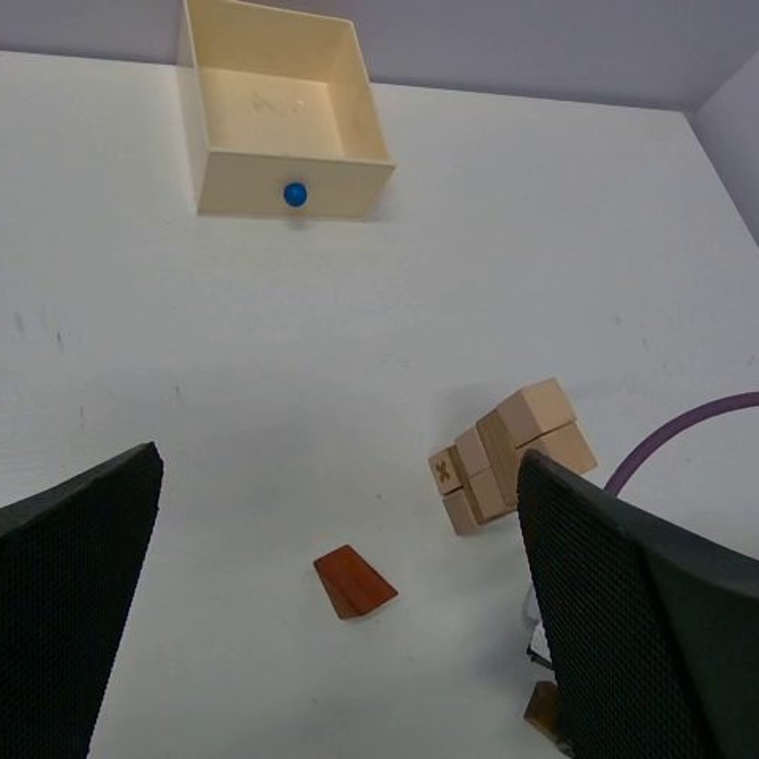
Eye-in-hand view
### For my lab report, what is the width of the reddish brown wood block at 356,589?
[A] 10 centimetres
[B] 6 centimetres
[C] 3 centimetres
C

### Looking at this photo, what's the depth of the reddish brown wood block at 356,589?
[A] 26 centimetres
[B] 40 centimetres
B

